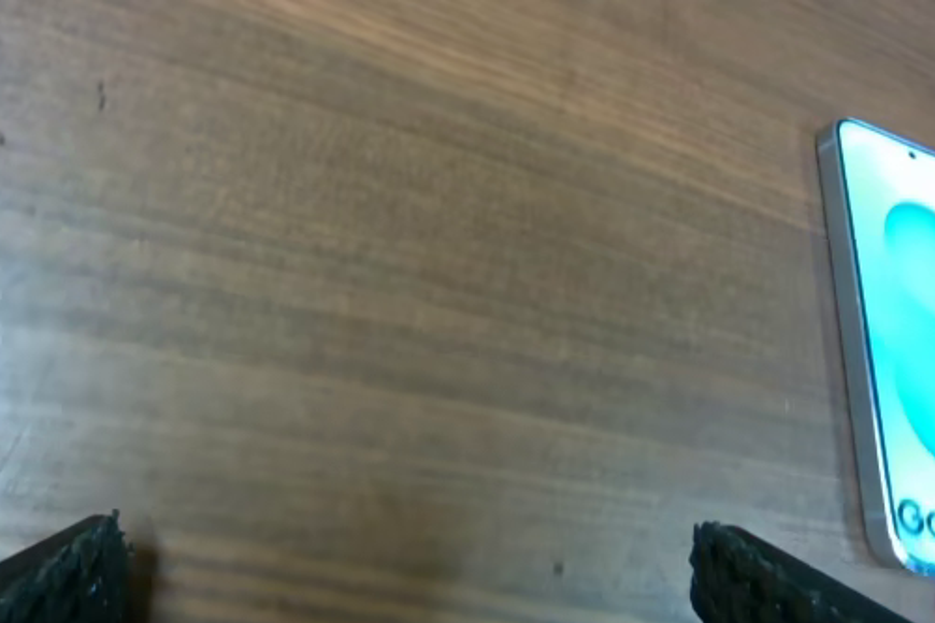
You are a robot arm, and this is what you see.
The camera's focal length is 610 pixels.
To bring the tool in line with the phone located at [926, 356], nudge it right.
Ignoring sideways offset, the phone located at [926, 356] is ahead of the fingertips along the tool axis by 8.9 centimetres.
